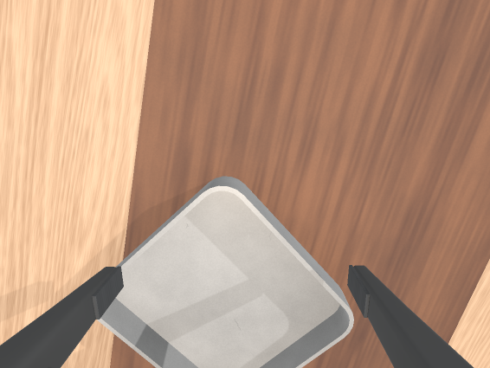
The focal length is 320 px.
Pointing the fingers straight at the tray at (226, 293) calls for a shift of one centimetre to the left and three centimetres down.
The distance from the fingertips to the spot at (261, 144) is seven centimetres.
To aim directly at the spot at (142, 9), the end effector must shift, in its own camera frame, up.
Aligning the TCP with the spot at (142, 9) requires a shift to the left.
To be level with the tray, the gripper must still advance three centimetres.
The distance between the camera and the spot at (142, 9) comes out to fifteen centimetres.
